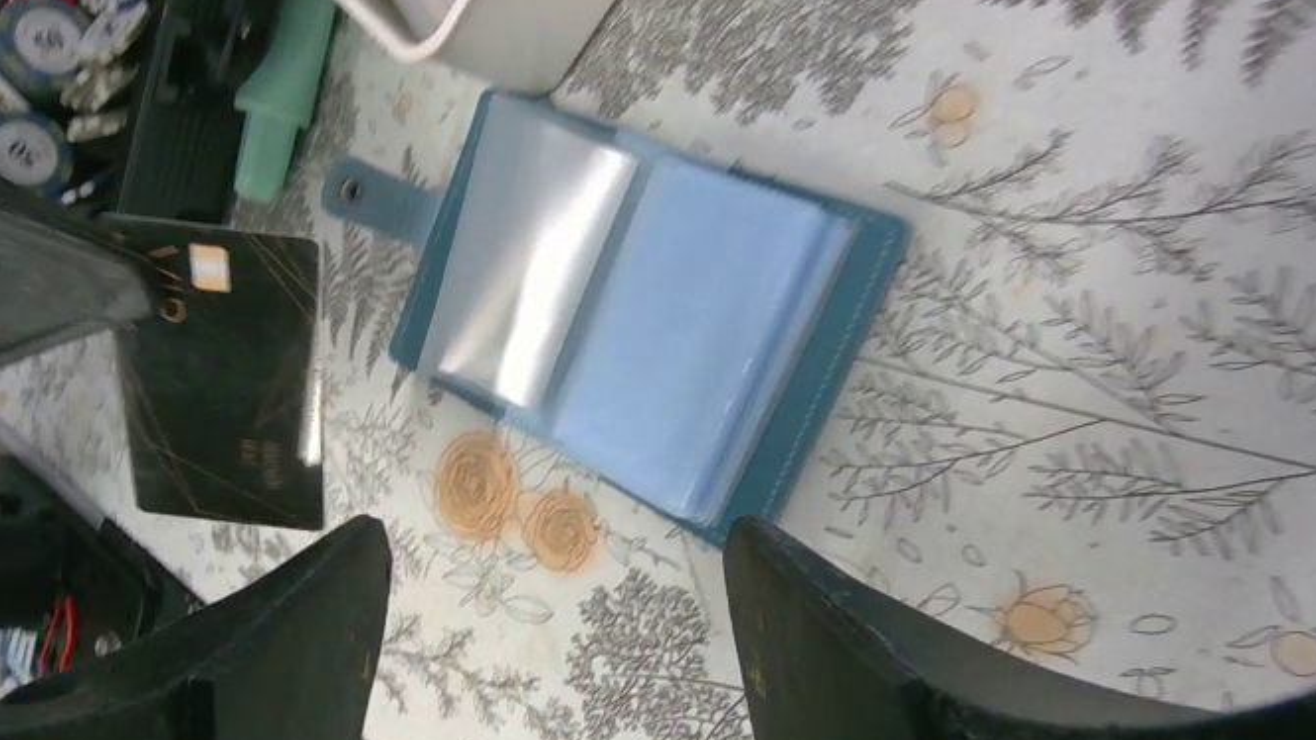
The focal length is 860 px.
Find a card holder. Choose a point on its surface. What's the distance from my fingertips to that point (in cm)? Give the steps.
Where the fingertips would meet: at (555, 534), depth ~ 14.9 cm
Card holder: at (689, 329), depth ~ 25.2 cm
Forward = object depth - fingertip depth = 25.2 - 14.9 = 10.3 cm
Right of the fingertips ~ 3.9 cm
Down from the fingertips ~ -4.8 cm
Total distance = sqrt(forward**2 + right**2 + down**2) = sqrt(10.3**2 + 3.9**2 + (-4.8)**2) = 12.0 cm
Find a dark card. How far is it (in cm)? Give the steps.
Location: (216, 359)
Edges: (118, 374), (314, 370)
Span in pixels = sqrt((314 - 118)**2 + (374 - 370)**2) = 196 px
Physical span ~ 5.2 cm
Distance = focal length * physical span / span in pixels = 860 * 5.2 / 196 = 22.8 cm
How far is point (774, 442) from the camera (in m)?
0.240
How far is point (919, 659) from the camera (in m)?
0.083
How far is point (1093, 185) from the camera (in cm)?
20.5
